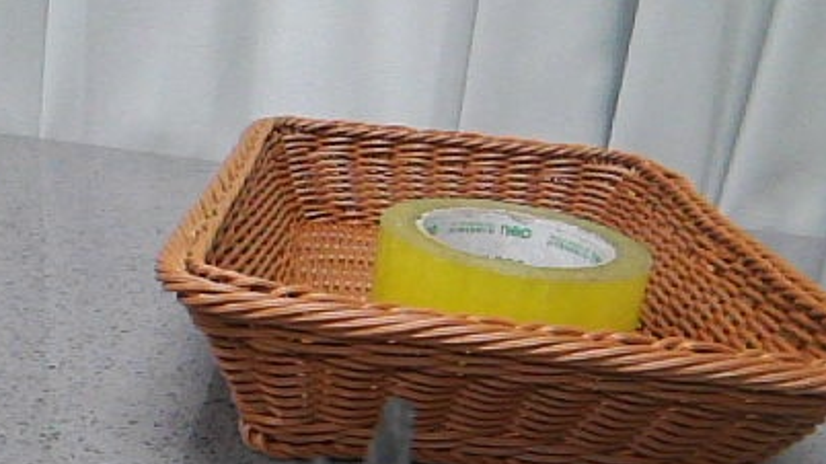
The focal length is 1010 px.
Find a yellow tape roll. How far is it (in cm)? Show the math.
Location: (566, 284)
Endpoints: (379, 243), (646, 280)
Span in pixels = √((646 − 379)² + (280 − 243)²) = 270 px
Actual span ≈ 10.3 cm
Depth = focal length × actual span / span in pixels = 1010 × 10.3 / 270 = 38.5 cm
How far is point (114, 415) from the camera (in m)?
0.360
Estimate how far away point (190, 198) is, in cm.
66.5
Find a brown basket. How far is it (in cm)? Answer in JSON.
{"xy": [744, 356], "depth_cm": 30.3}
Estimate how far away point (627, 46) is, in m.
0.749
